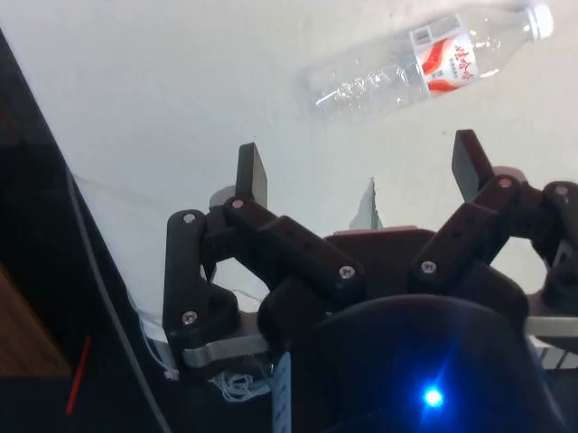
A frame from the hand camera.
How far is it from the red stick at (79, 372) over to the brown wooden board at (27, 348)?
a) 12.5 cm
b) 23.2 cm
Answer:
a
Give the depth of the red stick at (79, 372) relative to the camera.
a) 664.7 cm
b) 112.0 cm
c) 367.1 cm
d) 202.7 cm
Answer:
b
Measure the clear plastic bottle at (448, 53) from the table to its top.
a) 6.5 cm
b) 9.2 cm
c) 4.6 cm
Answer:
a
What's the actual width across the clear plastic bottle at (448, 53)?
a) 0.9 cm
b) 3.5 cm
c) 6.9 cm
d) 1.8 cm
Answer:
c
